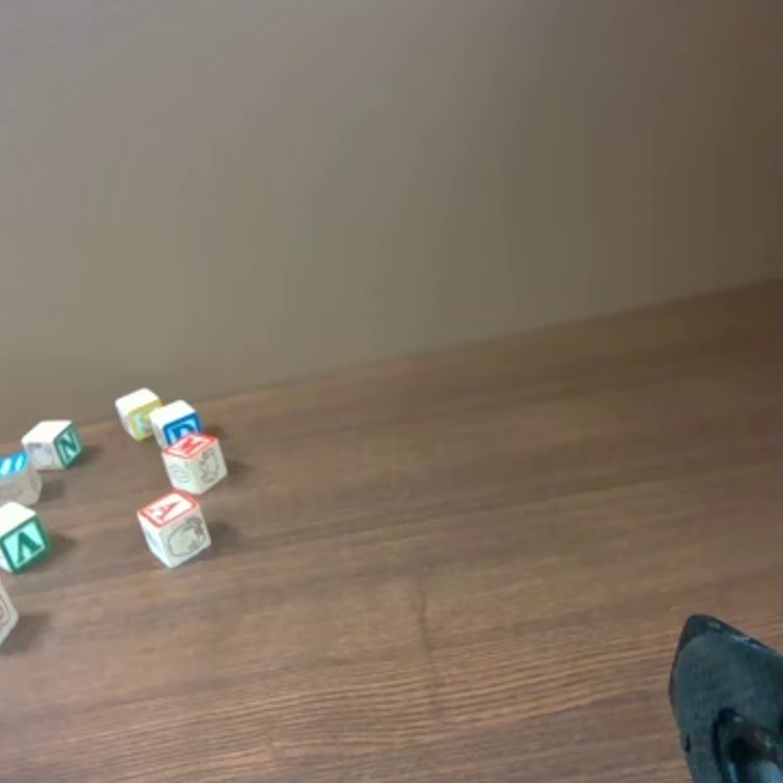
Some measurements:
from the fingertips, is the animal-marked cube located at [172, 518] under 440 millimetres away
Yes

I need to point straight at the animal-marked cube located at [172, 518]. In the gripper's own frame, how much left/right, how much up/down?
97 millimetres left, 174 millimetres down

